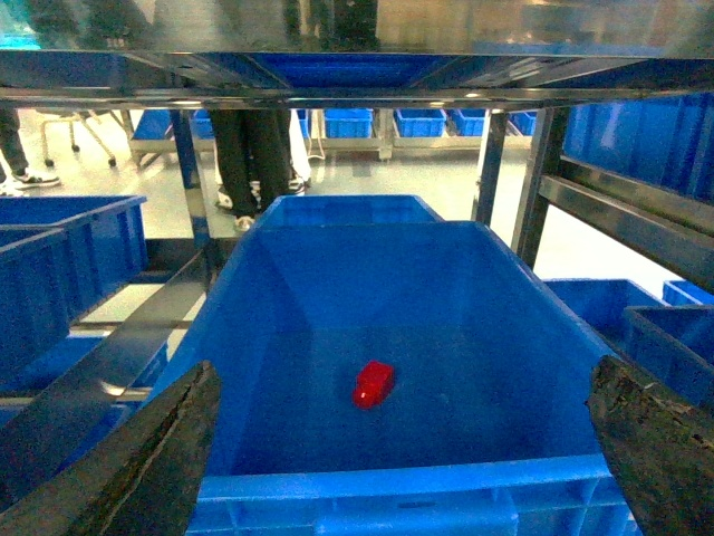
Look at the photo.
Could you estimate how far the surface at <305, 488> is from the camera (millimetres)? Somewhere near 224 mm.
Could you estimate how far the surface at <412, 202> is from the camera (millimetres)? Somewhere near 1042 mm.
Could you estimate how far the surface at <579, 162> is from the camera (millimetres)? Somewhere near 918 mm.
